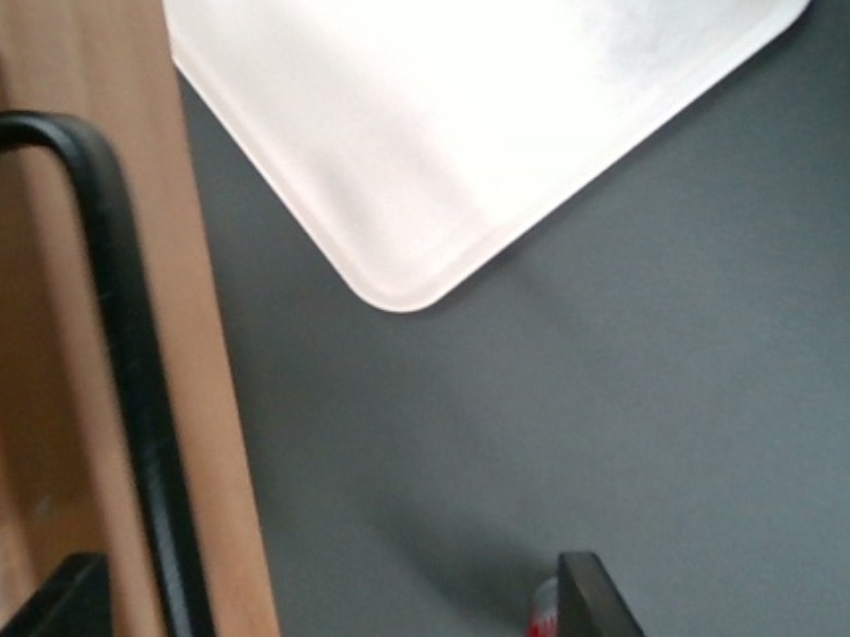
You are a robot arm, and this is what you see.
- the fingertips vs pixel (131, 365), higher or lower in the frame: lower
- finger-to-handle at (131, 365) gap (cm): 5.7
